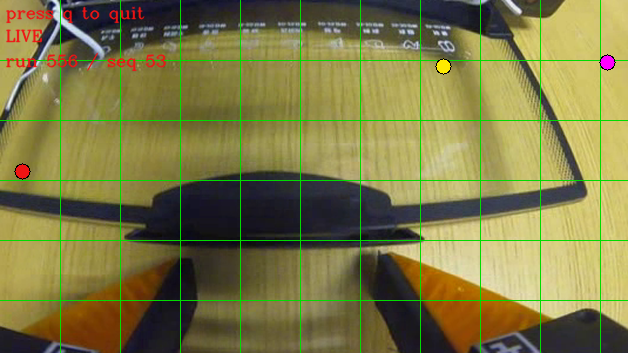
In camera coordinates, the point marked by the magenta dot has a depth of 21.8 cm.
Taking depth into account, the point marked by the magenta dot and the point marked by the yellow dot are 15.0 cm apart.
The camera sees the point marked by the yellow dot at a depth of 21.0 cm.
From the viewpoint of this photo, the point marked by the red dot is 18.1 cm away.
